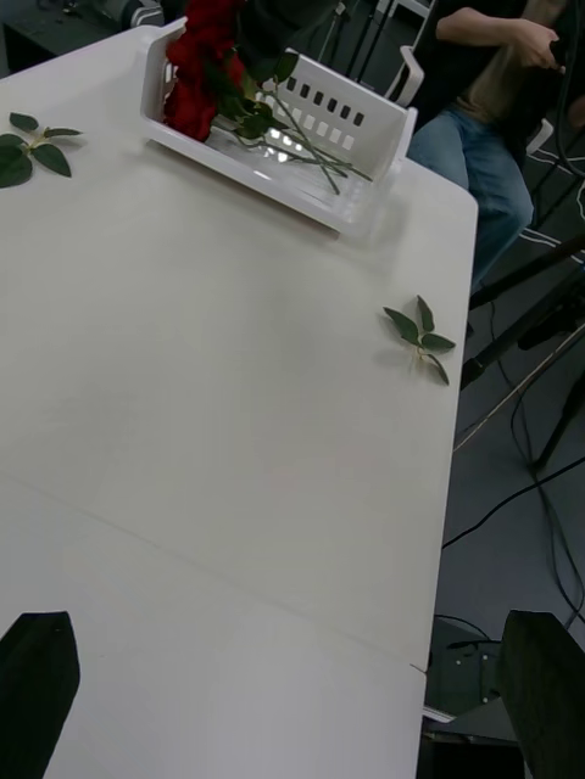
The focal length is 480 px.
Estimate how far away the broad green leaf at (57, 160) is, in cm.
57.8
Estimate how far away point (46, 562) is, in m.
0.34
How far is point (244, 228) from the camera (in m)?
0.64
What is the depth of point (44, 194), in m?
0.55
